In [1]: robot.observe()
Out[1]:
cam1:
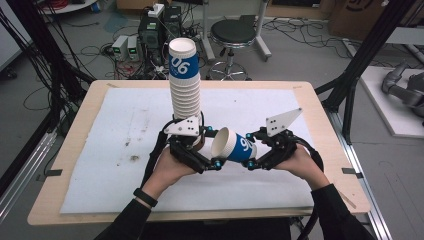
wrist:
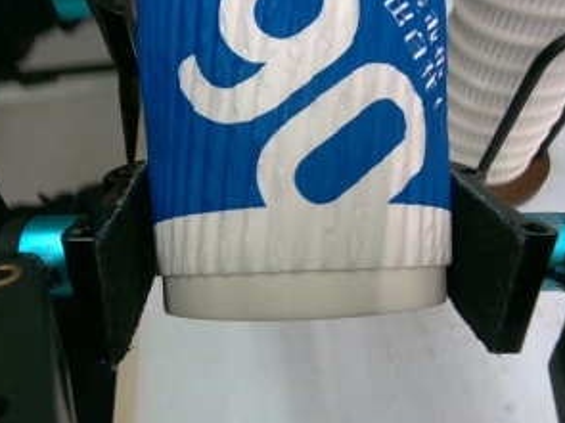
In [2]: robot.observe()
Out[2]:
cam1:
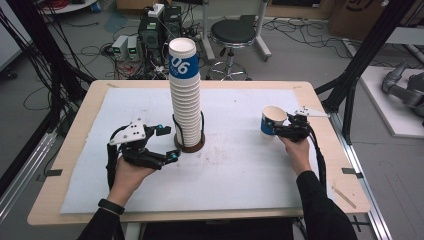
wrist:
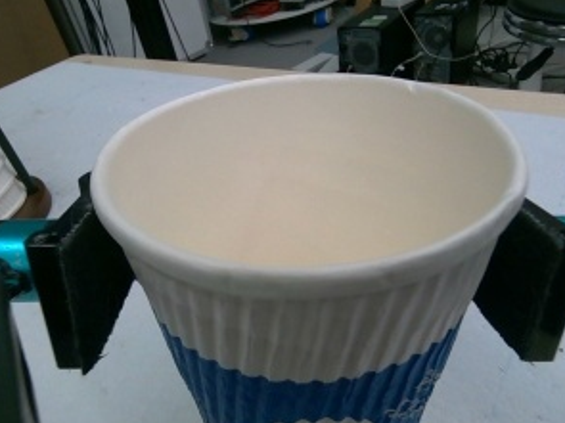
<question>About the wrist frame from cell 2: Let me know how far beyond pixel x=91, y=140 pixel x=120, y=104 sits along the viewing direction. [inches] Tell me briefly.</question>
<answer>2.4 inches farther.</answer>
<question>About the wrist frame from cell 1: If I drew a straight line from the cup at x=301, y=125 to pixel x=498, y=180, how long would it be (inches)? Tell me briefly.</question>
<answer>About 9.8 inches apart.</answer>
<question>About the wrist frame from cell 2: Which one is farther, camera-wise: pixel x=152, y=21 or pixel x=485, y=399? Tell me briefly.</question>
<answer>Pixel x=152, y=21, by depth.</answer>
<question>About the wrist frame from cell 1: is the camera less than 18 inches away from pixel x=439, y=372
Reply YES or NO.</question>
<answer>YES</answer>
